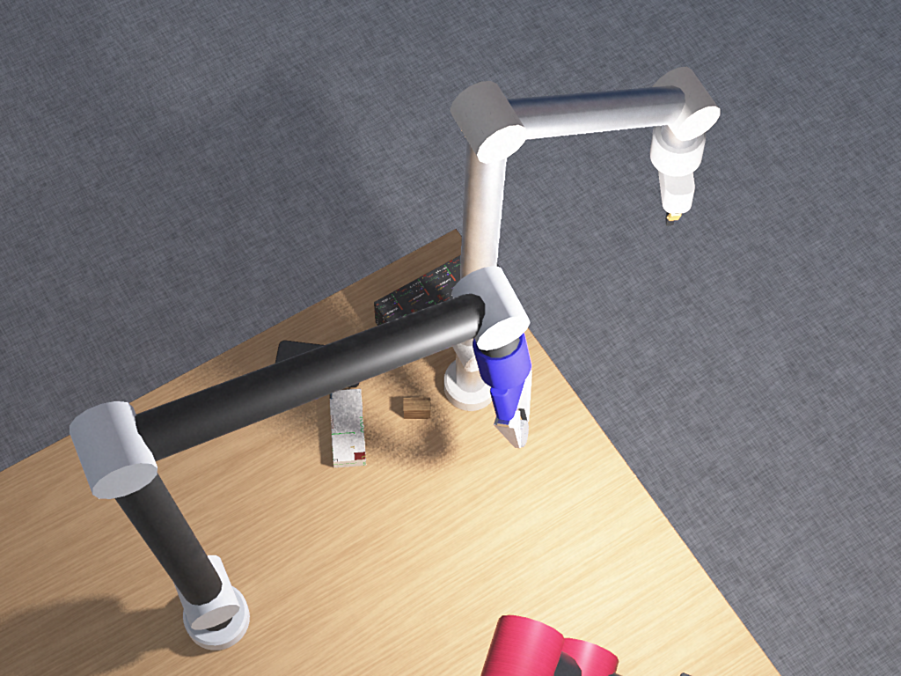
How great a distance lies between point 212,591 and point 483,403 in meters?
0.560

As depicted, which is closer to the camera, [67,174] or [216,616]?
[216,616]

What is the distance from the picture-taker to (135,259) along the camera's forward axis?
357.2cm

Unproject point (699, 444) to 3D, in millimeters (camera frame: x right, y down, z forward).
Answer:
(565, 240, 3374)

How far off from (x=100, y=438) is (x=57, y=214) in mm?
2161

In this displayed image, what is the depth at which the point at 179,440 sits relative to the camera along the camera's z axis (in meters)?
1.634

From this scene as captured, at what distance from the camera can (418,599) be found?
226.0cm

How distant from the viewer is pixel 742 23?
3913 millimetres

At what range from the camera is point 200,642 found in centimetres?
219.7

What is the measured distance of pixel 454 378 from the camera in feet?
7.839

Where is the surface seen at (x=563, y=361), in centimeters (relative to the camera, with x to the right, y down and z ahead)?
(26.3, 5.4, 346.4)

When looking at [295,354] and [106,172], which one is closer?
[295,354]

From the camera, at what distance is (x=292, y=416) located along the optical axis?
7.853 feet

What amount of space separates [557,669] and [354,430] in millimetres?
572

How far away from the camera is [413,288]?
7.936ft

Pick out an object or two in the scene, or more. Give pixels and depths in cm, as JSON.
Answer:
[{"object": "block", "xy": [417, 407], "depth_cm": 236.6}]

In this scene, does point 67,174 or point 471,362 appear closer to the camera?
point 471,362

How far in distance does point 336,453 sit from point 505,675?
554 mm
